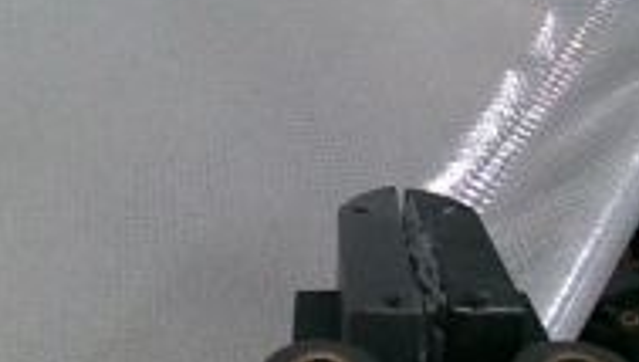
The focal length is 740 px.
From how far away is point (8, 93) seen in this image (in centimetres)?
18.0

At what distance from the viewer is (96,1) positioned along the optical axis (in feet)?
0.64

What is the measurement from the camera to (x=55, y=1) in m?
0.19

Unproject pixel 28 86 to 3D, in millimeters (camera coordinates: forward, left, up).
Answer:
(182, 71, 23)

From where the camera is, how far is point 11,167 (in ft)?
0.57

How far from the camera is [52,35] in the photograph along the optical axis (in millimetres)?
189

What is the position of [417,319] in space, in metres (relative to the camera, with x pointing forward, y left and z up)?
(0.080, -0.011, -0.015)

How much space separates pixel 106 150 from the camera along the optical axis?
17.9 cm

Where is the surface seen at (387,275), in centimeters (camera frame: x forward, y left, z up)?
(8.8, -0.8, -1.2)

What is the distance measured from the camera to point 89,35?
0.19 m

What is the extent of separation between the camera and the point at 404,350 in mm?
80

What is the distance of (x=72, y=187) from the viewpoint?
0.17 m
